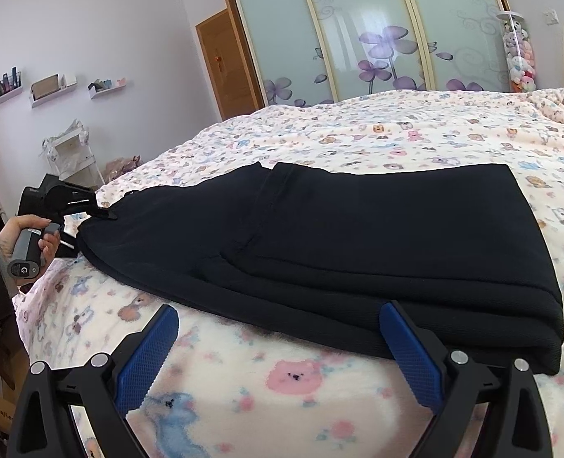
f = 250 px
Can you tell how far the bed at (321, 398) is from the camera? 9.7 cm
is the flower-patterned wardrobe at (363, 39) behind the black pants at (363, 246) depth-wise
Reply YES or NO. YES
How far away does the spot at pixel (378, 403) sit from the point where this was shot? 8.6 cm
Seen from the camera, which is farther off, the spot at pixel (154, 121) or the spot at pixel (100, 333)? The spot at pixel (154, 121)
The bed at (321, 398) and the black pants at (363, 246): distance? 10.5 cm
